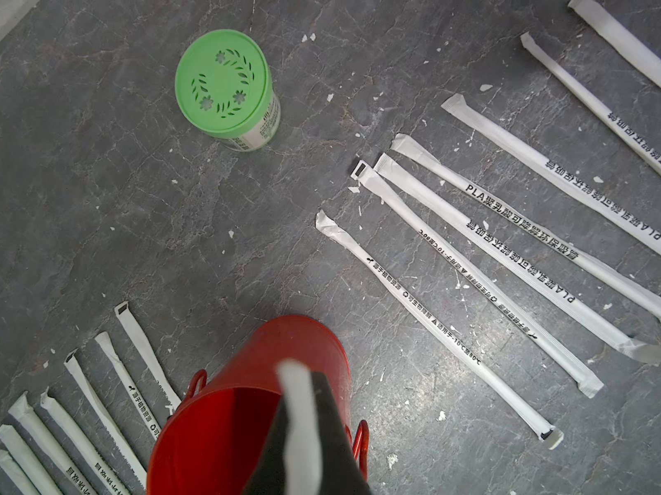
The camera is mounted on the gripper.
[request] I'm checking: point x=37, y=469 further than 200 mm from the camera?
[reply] Yes.
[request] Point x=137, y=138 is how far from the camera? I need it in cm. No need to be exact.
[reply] About 24 cm.
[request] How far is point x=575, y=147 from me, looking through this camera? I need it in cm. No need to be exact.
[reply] About 22 cm.
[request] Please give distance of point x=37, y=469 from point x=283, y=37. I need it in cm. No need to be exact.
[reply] About 43 cm.
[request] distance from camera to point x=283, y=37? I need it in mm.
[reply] About 230 mm.
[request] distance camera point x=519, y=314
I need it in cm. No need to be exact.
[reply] About 22 cm.
